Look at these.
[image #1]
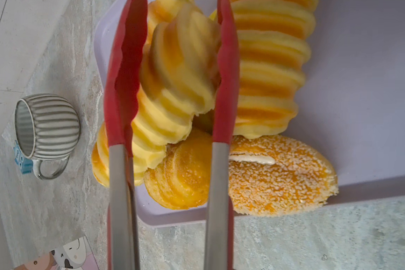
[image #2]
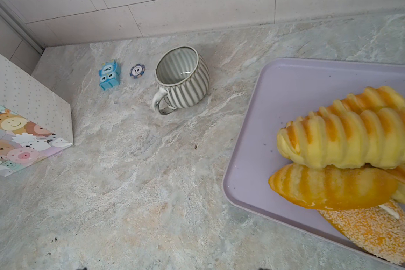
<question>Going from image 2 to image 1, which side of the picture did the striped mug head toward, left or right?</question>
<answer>Left.</answer>
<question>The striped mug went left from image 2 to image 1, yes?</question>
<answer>Yes.</answer>
